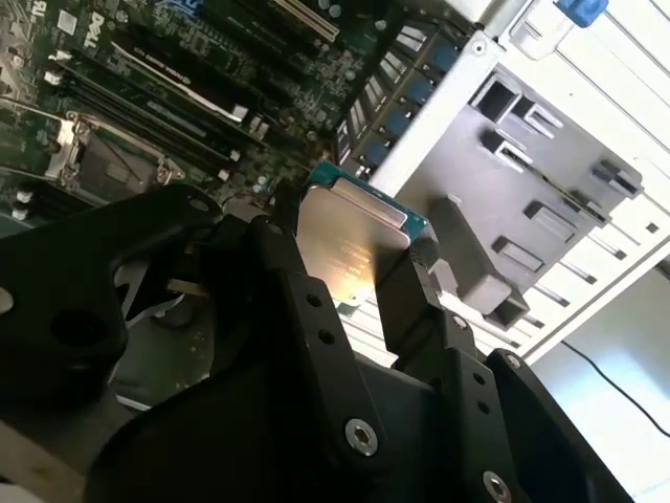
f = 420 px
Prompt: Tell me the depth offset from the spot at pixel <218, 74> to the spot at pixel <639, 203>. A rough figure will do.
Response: by 9 cm

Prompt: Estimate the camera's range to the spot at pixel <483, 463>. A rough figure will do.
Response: 7 cm.

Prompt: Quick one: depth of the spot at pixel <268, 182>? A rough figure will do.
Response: Around 38 cm.

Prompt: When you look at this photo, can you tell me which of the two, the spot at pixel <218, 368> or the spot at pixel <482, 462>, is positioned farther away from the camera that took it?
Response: The spot at pixel <218, 368> sits farther back.

